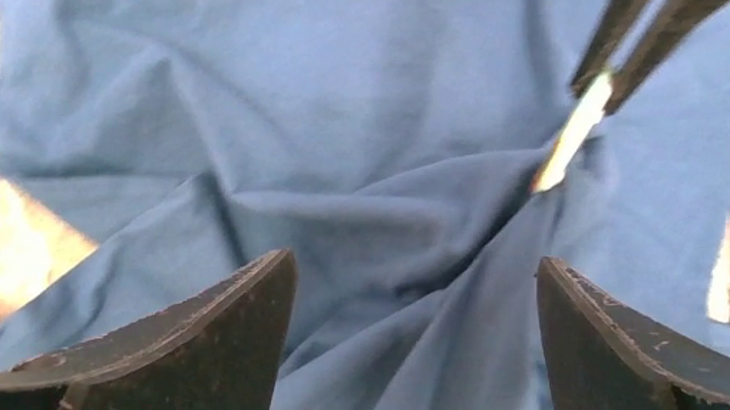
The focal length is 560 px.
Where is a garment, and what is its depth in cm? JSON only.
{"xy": [256, 60], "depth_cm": 28.9}
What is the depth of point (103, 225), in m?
0.255
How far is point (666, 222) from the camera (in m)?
0.318
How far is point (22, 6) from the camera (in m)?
0.268
